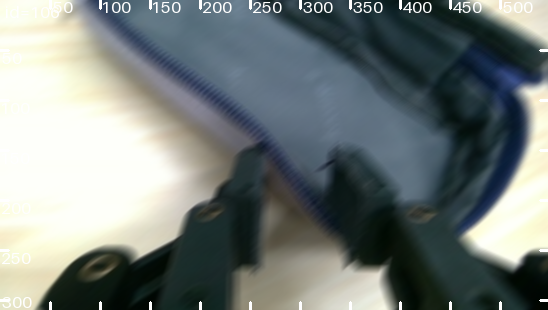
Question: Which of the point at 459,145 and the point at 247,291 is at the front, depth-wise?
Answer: The point at 247,291, I think.

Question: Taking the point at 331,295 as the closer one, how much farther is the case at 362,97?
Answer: Close to 0.055 meters.

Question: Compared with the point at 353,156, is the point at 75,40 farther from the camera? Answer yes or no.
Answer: Yes

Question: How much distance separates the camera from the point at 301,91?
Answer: It's 0.165 meters away.

